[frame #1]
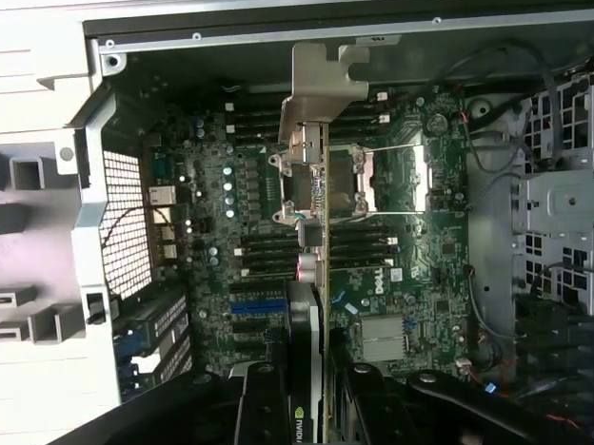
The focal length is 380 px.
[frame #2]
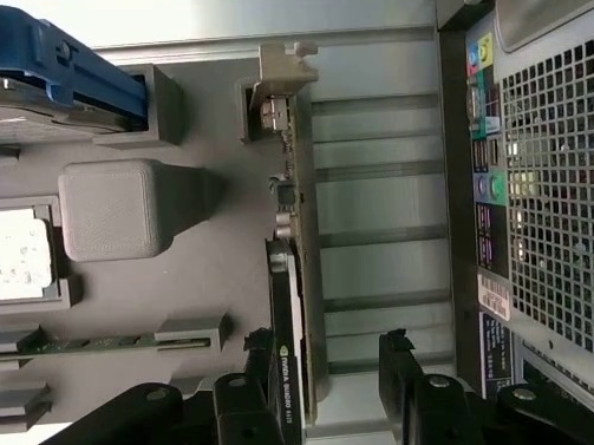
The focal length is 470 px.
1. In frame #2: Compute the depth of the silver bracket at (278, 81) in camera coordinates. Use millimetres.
Approx. 152 mm.
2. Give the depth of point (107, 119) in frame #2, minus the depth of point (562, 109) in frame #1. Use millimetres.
-126 mm.
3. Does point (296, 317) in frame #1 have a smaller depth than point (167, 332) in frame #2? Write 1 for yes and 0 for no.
1
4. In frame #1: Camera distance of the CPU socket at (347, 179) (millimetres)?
Approx. 366 mm.
